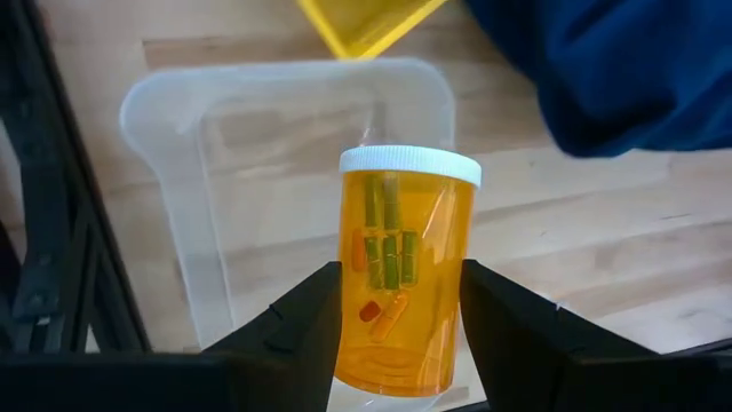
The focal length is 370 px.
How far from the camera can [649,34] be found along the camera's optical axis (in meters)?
0.156

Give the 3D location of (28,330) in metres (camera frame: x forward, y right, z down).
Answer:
(0.172, -0.160, 0.057)

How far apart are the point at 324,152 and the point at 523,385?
0.644ft

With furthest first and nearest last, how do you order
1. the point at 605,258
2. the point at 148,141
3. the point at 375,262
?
the point at 605,258
the point at 148,141
the point at 375,262

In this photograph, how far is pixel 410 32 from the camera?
0.231 m

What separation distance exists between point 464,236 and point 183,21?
19.9 centimetres

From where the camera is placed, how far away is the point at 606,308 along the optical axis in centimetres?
34.3

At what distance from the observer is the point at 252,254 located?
256mm

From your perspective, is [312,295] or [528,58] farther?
[528,58]

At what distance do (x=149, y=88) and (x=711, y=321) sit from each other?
543 mm

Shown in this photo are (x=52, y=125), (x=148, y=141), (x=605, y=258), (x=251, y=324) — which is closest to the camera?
(x=251, y=324)

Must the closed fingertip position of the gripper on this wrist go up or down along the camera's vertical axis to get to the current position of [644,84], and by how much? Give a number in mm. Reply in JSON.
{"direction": "up", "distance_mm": 75}

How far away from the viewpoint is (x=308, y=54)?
22.3 centimetres

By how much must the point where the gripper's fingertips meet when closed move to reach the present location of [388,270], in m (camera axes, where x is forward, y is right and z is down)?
(-0.014, -0.005, -0.003)

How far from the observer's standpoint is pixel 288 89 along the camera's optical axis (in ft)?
0.745

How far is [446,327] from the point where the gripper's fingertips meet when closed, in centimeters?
2.0

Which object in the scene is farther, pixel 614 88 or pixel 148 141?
pixel 148 141

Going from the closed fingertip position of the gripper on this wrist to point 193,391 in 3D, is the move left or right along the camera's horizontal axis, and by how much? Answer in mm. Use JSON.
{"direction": "left", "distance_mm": 27}

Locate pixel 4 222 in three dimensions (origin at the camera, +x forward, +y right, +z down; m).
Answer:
(0.217, -0.216, 0.008)

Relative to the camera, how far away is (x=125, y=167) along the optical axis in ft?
0.730

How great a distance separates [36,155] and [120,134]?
4.1cm

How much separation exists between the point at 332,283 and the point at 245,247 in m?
0.183

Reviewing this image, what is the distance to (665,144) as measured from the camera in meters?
0.189

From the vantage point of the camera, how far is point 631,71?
0.537ft

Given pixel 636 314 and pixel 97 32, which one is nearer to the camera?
pixel 97 32

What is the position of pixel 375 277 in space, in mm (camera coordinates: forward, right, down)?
(96, 2, 18)

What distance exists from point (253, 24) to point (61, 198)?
0.453 ft
